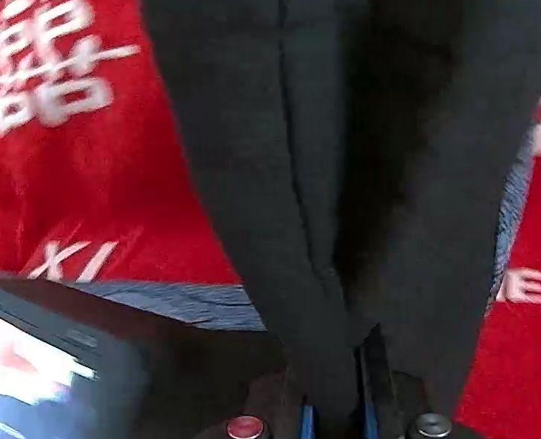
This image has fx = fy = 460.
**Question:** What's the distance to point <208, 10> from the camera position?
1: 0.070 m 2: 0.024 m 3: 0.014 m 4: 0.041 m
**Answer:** 1

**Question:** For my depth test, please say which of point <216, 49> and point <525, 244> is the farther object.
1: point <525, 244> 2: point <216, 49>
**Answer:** 1

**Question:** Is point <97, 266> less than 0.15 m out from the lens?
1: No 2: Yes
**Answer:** 1

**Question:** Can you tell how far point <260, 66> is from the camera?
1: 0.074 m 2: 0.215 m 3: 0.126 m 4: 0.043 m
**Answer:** 1

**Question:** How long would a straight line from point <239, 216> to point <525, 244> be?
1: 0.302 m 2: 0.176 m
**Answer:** 1

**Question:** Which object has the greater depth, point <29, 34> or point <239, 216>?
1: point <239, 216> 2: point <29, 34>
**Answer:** 2

